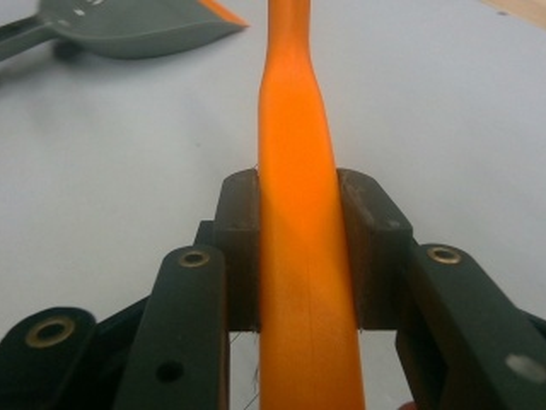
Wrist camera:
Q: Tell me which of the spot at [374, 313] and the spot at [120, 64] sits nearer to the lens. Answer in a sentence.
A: The spot at [374, 313] is nearer the lens.
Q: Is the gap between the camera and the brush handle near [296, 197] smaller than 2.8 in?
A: no
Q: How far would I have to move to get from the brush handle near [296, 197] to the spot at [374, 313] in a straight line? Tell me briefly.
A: Around 1.3 in, point to point.
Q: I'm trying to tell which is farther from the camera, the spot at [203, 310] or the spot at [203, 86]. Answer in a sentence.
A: It's the spot at [203, 86].
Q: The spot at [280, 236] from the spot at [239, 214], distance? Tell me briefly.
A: approx 0.5 in
